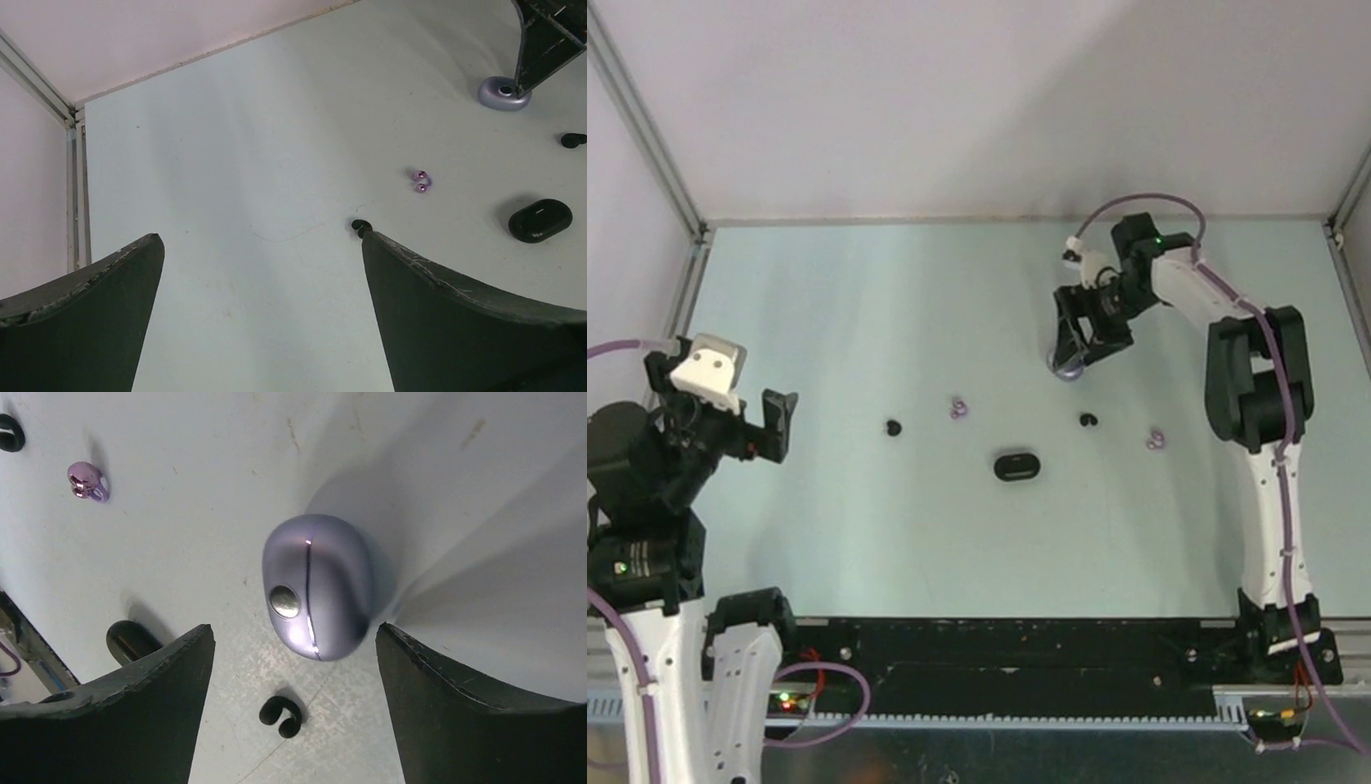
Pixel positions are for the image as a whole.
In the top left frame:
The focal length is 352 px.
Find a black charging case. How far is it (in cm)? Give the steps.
Position in the image: (541, 219)
Edge pixels: (512, 235), (568, 206)
Size in the image = √((568 − 512)² + (235 − 206)²) = 63 px
Real size ≈ 6.8 cm
Depth = focal length × real size / size in the image = 352 × 6.8 / 63 = 38.0 cm
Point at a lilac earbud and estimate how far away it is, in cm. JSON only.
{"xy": [422, 181], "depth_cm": 45.6}
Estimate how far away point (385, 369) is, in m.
0.365
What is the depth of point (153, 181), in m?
0.539
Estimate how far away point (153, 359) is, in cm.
41.2
